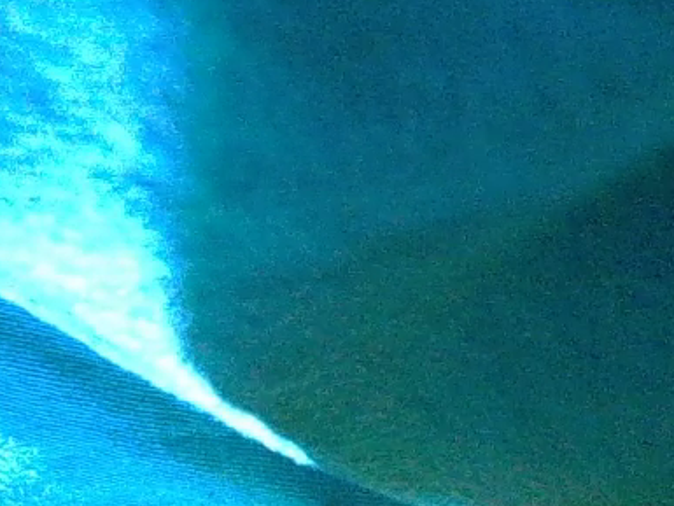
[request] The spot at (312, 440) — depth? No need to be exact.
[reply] 8 centimeters
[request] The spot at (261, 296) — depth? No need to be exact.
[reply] 7 centimeters
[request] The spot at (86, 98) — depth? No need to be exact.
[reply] 7 centimeters
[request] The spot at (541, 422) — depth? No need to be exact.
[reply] 7 centimeters
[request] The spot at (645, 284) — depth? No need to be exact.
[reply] 6 centimeters
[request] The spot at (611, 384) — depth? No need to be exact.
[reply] 6 centimeters
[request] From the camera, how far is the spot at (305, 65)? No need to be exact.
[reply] 6 centimeters
